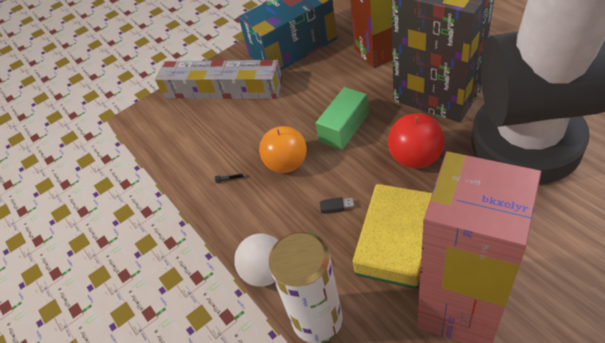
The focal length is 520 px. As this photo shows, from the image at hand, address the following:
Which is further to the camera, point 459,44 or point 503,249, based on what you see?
point 459,44

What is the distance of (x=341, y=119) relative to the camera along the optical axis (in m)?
0.672

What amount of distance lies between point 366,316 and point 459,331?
0.095 m

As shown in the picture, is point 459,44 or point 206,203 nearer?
point 459,44

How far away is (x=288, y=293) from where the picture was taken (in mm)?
446

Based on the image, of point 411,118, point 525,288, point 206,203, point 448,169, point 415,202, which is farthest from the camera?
point 206,203

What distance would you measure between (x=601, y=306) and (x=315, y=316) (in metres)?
0.284

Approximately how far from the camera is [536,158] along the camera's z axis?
593mm

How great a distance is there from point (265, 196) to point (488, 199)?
336 millimetres

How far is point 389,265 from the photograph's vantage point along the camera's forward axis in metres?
0.541

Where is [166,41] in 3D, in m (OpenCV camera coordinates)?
(-0.572, -0.545, 2.194)

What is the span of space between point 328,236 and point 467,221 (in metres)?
0.258

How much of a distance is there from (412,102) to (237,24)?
162.9cm

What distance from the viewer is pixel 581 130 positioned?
1.999 ft

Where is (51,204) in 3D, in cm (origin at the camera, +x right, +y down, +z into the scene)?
(-82.1, 10.6, 170.8)

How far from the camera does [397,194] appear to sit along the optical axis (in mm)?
595

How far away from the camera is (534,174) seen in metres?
0.387

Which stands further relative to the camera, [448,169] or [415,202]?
[415,202]

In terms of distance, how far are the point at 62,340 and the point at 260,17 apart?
1.083m

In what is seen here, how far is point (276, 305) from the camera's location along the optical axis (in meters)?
0.565

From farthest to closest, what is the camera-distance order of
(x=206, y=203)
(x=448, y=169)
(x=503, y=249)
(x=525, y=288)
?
(x=206, y=203)
(x=525, y=288)
(x=448, y=169)
(x=503, y=249)

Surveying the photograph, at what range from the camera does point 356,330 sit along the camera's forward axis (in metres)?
0.534

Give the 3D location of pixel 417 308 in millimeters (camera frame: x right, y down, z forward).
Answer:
(118, 141, 539)
